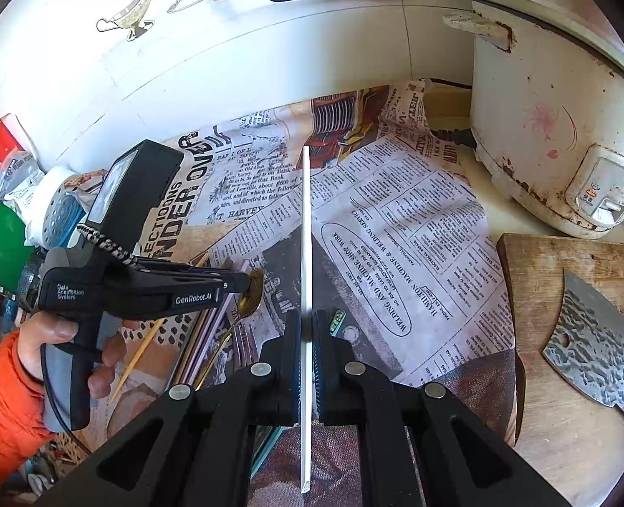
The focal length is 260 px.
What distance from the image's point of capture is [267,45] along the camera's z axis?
0.254 meters

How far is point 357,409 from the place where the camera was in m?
0.066

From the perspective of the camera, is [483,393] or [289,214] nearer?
[483,393]

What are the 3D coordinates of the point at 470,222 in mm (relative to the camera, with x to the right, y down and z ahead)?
(153, -30, 214)

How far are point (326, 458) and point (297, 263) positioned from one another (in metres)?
0.177

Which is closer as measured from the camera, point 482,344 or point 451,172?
point 482,344

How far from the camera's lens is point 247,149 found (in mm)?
375

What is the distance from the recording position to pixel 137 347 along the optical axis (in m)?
0.242

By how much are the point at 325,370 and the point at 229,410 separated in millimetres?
34

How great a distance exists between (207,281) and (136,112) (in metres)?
0.391

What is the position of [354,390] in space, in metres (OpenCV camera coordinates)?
(0.014, 0.043, 0.072)

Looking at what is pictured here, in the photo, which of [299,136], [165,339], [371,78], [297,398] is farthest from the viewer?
[299,136]

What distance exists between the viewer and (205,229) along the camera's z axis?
0.304m

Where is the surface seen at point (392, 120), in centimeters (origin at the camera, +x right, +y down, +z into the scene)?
(10.8, -17.5, 29.6)

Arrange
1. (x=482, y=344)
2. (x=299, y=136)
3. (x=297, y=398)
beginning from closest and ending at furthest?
(x=297, y=398), (x=482, y=344), (x=299, y=136)

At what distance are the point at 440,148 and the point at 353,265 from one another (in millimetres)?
200

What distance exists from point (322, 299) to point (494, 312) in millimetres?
150

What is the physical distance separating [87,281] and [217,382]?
0.497ft

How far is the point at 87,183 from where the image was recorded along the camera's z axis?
0.387 metres

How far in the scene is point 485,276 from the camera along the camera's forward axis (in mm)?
187

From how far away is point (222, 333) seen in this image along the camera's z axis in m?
0.226

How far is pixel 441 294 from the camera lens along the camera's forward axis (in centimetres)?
19.6
